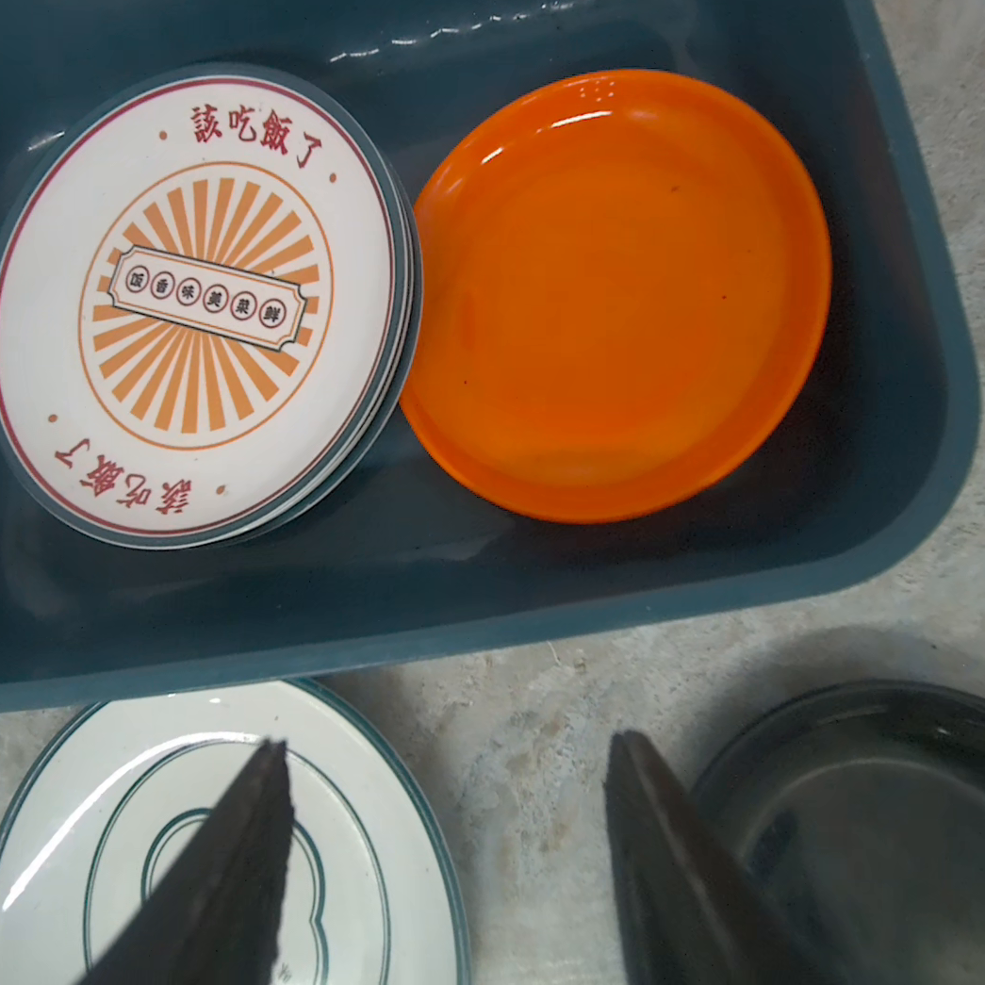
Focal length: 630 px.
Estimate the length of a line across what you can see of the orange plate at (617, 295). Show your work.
Actual size ≈ 14.9 cm
Opposite edges: (604, 522), (636, 70)
Size in pixels = √((636 − 604)² + (522 − 70)²) = 453 px
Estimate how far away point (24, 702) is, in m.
0.19
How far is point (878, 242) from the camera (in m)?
0.18
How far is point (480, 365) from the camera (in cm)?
23.8
